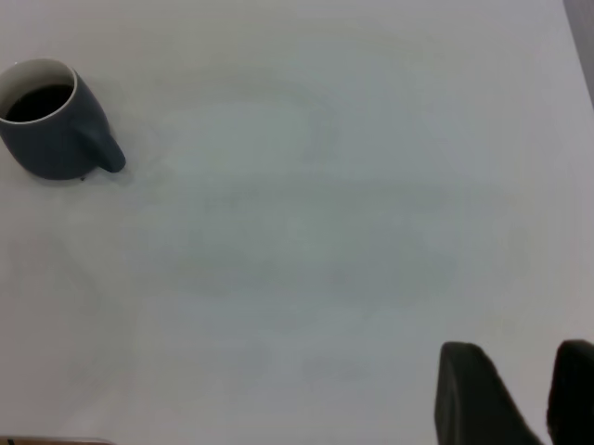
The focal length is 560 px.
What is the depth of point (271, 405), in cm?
44.3
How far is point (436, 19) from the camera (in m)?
0.645
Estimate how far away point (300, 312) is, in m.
0.480
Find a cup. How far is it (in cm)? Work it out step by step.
Pixel: (52, 130)
Endpoints: (23, 62), (77, 177)
Size in pixels = √((77 - 23)² + (177 - 62)²) = 127 px
Physical size ≈ 11.2 cm
Distance from the camera = focal length · physical size / size in pixels = 560 · 11.2 / 127 = 49.4 cm
